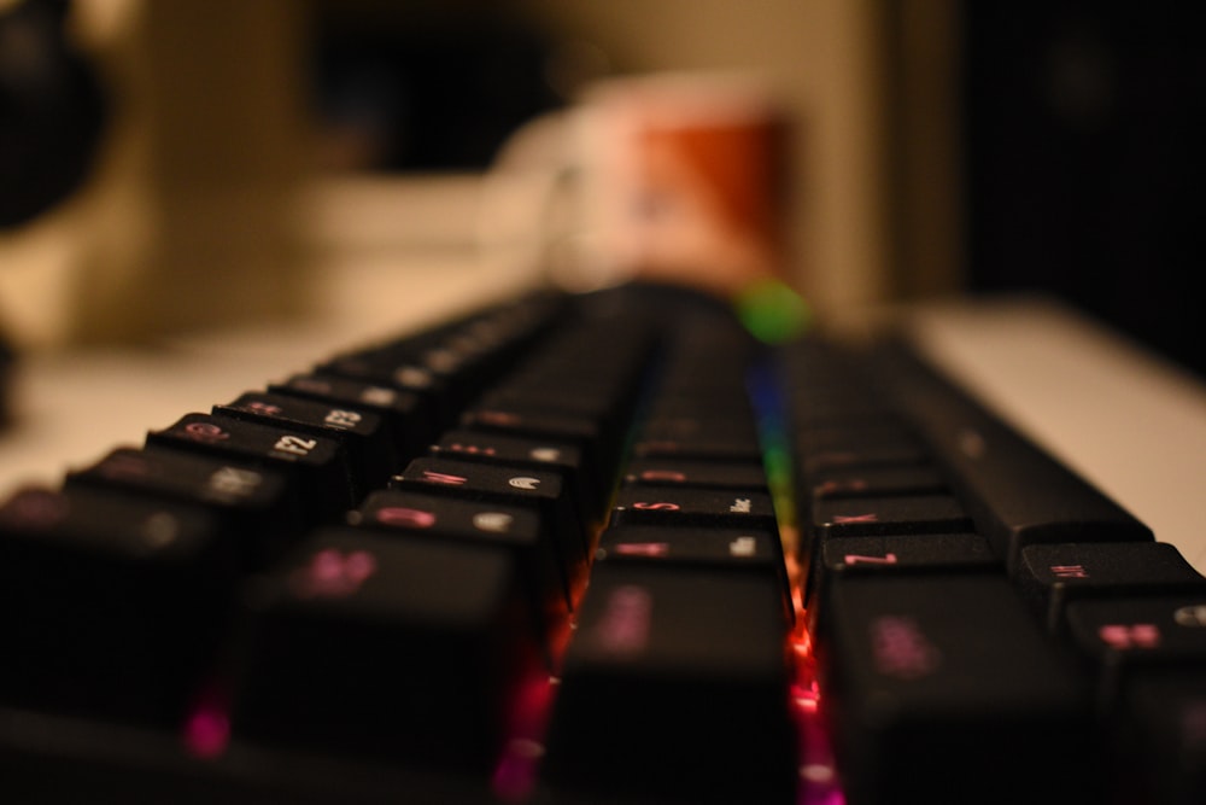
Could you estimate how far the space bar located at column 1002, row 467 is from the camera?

~23.4 centimetres

